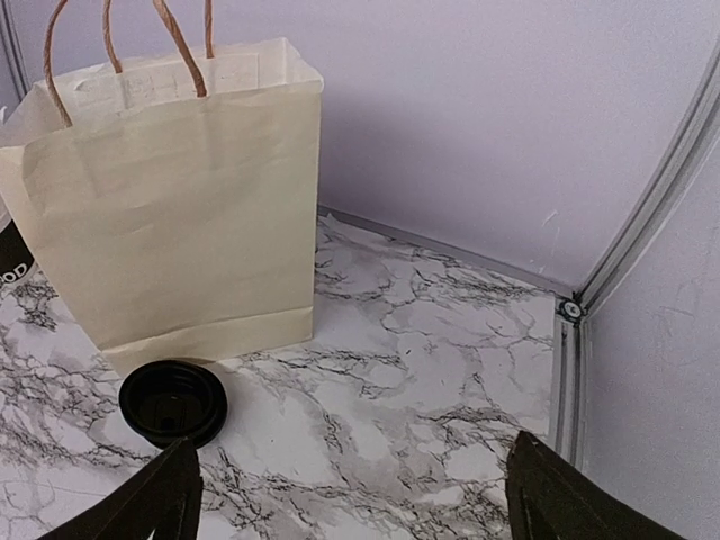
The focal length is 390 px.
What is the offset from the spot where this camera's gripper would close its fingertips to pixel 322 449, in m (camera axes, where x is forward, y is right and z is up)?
(0.229, -0.027, -0.111)

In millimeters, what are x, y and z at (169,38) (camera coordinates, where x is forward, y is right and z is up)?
(460, -267, 336)

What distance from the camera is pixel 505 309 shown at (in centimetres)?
44.8

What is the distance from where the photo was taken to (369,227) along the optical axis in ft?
1.735

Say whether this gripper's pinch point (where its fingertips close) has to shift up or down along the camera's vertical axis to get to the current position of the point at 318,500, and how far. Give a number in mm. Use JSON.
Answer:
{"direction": "down", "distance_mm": 146}

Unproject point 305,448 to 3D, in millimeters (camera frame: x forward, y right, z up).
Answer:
(321, -41, -162)

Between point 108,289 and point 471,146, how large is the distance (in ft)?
1.326

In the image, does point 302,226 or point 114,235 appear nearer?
point 114,235

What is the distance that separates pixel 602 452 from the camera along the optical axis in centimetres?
32.3

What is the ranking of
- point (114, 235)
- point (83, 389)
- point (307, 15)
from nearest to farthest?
point (114, 235) < point (83, 389) < point (307, 15)

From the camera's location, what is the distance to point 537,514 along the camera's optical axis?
7.7 cm

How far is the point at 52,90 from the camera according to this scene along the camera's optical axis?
205 mm

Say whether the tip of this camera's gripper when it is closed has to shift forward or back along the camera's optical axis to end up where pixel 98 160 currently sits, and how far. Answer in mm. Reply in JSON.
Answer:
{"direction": "forward", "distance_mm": 89}

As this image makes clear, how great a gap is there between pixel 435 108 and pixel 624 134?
0.224 m

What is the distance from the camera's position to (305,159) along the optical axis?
0.790 ft

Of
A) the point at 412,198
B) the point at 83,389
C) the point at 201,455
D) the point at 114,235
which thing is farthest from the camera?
the point at 412,198

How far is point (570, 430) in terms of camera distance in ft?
1.156

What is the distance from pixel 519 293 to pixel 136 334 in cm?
43.9

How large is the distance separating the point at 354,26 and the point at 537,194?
0.295 metres

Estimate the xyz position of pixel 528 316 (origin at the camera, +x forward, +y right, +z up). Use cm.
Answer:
(44.3, 21.9, -6.1)

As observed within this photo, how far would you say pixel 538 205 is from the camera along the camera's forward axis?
446 millimetres

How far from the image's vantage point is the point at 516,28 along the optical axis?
322mm

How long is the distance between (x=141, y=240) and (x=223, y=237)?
0.193ft

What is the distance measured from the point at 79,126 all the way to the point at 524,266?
527 millimetres

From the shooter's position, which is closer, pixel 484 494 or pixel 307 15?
pixel 484 494

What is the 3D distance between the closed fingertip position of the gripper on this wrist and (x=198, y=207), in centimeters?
19.7

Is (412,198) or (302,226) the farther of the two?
(412,198)
